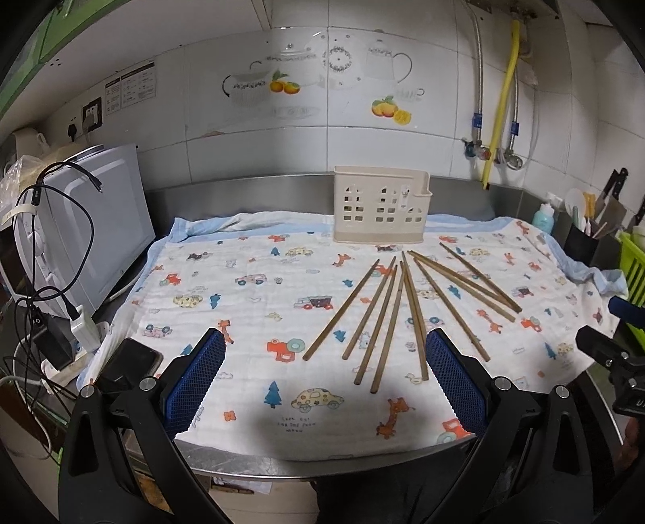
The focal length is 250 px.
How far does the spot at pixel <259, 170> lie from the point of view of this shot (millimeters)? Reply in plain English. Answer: Around 534 millimetres.
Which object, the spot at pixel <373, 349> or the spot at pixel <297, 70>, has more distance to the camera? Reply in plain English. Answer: The spot at pixel <297, 70>, I'd say.
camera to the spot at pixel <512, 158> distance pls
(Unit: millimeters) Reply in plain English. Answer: The depth is 495 millimetres.
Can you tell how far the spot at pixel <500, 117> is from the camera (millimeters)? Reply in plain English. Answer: Close to 451 millimetres.
